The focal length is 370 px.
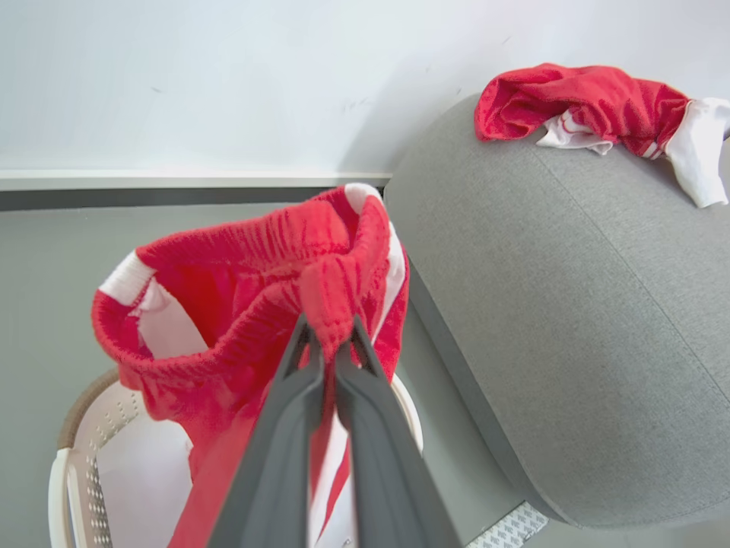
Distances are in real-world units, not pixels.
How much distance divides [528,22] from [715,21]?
515 mm

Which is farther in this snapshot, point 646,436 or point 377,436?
point 646,436

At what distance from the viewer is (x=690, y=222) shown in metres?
0.445

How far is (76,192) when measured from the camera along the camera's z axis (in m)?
0.494

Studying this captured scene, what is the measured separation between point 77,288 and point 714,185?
2.587ft

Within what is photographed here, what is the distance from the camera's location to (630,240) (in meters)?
0.411

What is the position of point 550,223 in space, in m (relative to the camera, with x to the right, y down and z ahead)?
(0.205, -0.056, 0.437)

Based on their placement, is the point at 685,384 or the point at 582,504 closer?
the point at 685,384

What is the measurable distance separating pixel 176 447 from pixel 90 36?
0.448 meters

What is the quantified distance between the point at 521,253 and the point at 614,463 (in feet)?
0.776

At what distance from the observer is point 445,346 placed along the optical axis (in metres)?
0.582

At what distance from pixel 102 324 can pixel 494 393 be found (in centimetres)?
47.9

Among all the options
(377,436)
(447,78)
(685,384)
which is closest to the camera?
(377,436)

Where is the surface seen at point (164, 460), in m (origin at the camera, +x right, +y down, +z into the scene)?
(-0.200, 0.188, 0.338)

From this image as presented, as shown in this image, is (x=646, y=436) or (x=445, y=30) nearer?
(x=646, y=436)

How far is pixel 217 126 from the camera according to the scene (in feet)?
1.722

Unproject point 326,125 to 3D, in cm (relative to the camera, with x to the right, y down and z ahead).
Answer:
(-6.4, -24.4, 61.3)

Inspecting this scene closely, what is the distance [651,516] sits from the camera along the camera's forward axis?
382 mm

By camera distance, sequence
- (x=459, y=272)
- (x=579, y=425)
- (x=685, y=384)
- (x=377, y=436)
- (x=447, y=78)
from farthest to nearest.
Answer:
1. (x=447, y=78)
2. (x=459, y=272)
3. (x=579, y=425)
4. (x=685, y=384)
5. (x=377, y=436)

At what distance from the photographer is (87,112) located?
1.378 ft

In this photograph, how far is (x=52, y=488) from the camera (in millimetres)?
213

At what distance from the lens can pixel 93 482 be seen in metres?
0.276

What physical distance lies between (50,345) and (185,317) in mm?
399
